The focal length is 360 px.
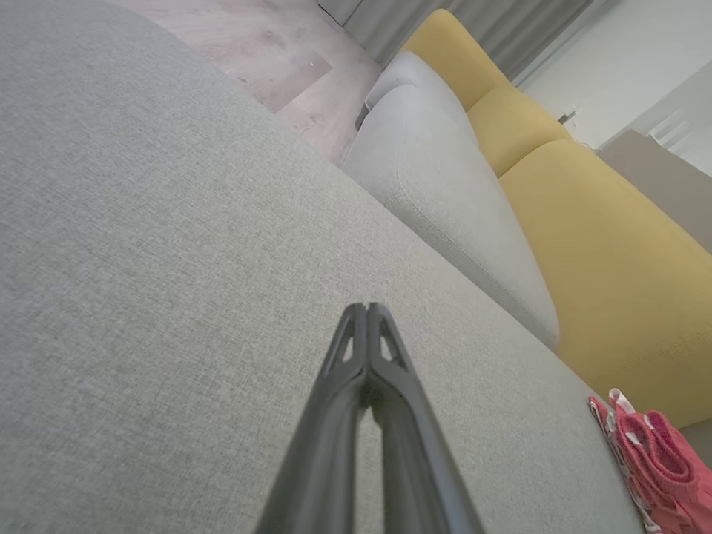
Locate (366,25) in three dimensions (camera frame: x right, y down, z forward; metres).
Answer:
(0.097, -2.187, 3.323)

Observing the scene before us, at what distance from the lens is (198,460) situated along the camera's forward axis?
140mm

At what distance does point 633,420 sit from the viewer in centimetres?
41.7

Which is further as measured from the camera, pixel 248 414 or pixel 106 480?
pixel 248 414

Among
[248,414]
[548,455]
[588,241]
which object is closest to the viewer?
[248,414]

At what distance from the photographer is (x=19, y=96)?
18.9 cm

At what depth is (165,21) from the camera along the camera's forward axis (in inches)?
44.76

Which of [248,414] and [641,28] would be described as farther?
[641,28]

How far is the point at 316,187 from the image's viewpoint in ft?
1.09

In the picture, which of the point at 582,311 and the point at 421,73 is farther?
the point at 421,73

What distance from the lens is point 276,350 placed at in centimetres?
19.1

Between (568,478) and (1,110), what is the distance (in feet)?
1.55

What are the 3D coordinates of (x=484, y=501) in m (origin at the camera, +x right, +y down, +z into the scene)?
(0.083, 0.151, 0.222)

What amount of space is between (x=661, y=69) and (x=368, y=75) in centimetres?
182.7

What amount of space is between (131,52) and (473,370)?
377mm

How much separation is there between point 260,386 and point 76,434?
7.3 cm

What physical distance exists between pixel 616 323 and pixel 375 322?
0.90 meters

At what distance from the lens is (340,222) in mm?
319

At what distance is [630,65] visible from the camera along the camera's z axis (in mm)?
1969

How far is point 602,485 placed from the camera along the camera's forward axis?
1.141ft

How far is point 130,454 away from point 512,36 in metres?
4.08

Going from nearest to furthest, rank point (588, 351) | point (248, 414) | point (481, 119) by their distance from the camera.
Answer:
point (248, 414) → point (588, 351) → point (481, 119)

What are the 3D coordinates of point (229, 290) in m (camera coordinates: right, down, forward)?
(-0.068, 0.013, 0.195)
